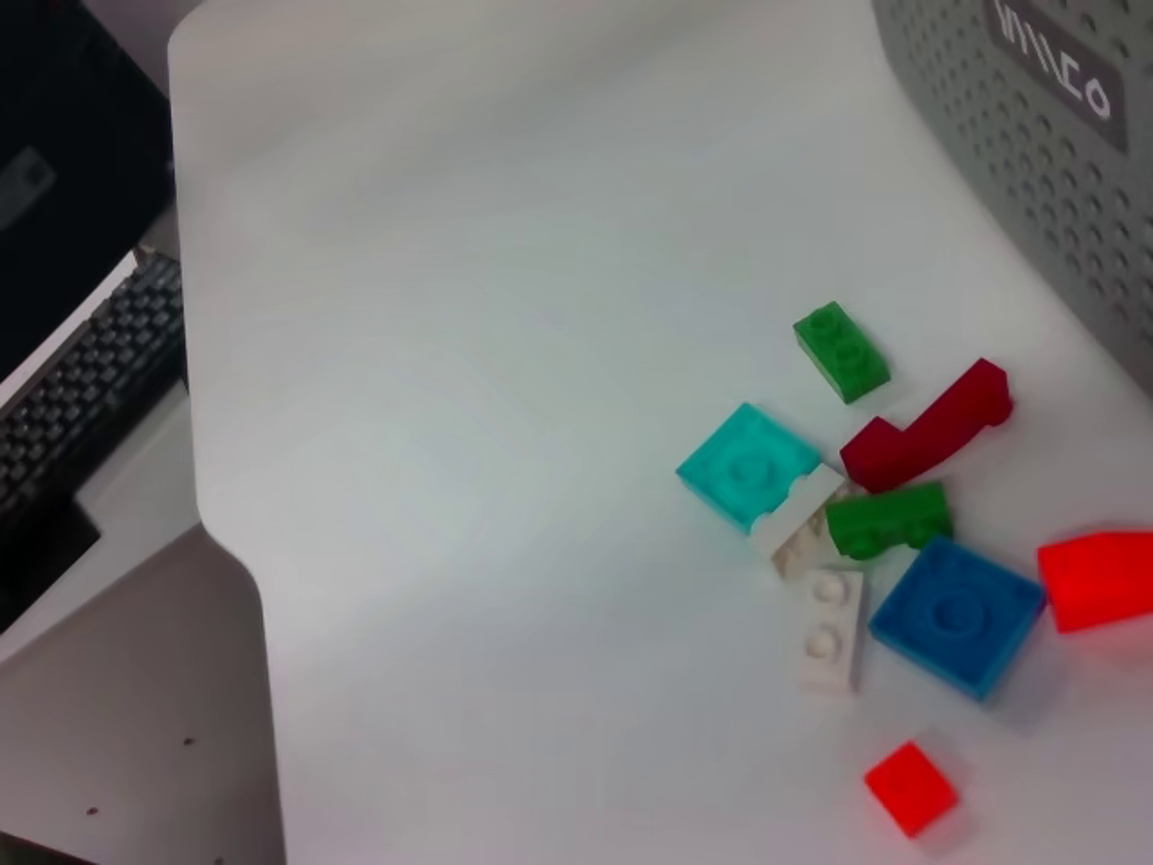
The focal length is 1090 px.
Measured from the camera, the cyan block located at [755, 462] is 13.0 in away.
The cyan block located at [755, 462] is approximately 1.3 in in width.
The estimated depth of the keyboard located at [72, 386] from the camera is 33.1 in.
